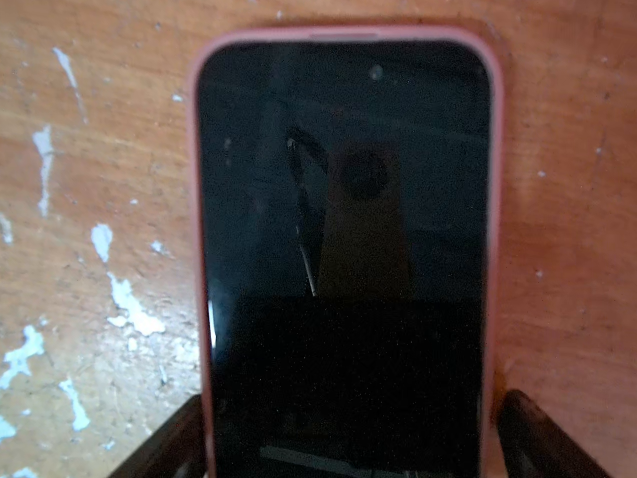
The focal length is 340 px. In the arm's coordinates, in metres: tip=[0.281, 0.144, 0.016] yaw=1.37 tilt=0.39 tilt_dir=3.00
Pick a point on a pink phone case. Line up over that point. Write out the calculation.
Pink phone case: at (496, 186)
Going straight down, the gripper lands at: (353, 409)
Error right in the picture ≈ 0.036 m
Error up in the picture ≈ 0.058 m
Picture right, in the arm's axes = (cos(yaw), sin(yaw)) = (cos(1.37), sin(1.37)) = (0.199, 0.980)
Picture up, in the arm's axes = (-sin(yaw), cos(yaw)) = (-0.980, 0.199)
Move = error right × picture right + error up × picture up = 0.036 × (0.199, 0.980) + 0.058 × (-0.980, 0.199) = (-0.050, 0.047) m
Goal = tip + move = (0.281, 0.144) + (-0.050, 0.047) = (0.231, 0.191) m
Distance to move = √((-0.050)² + 0.047²) = 0.069 m
Lined up before moving (within 0.02 m)? 0.069 ≥ 0.02, so no
